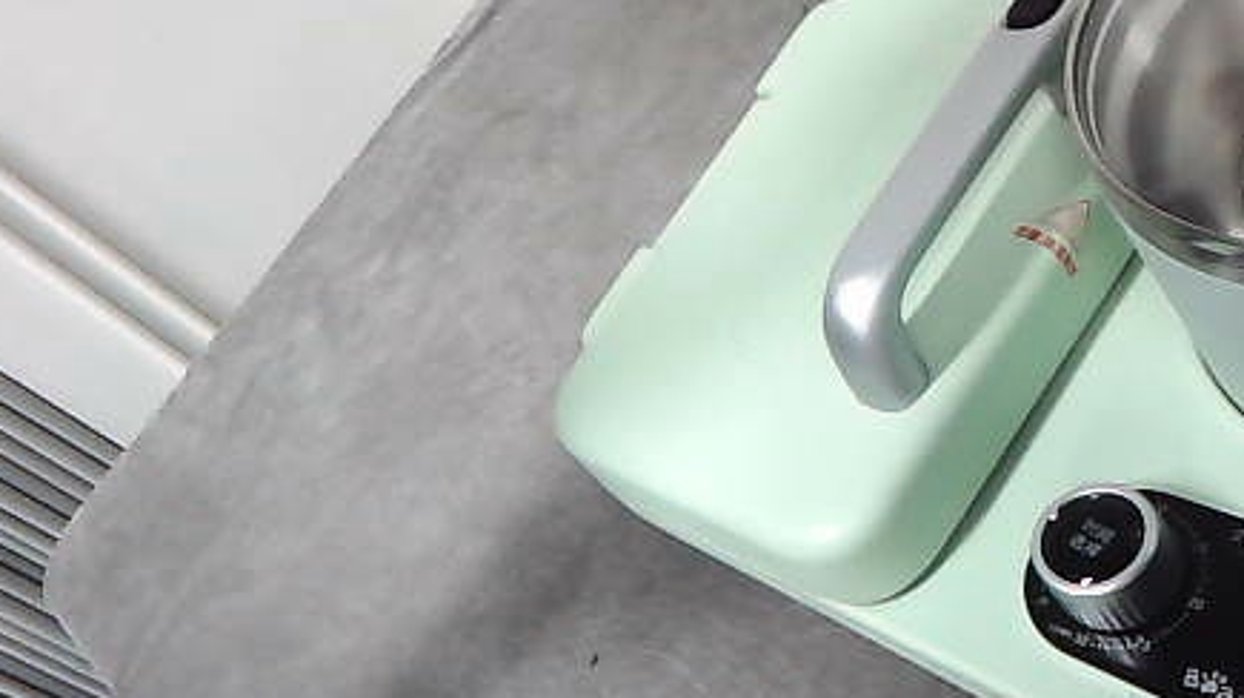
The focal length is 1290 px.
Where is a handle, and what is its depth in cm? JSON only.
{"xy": [867, 333], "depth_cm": 35.0}
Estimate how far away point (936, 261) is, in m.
0.367
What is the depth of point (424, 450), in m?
0.658
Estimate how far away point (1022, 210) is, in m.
0.372
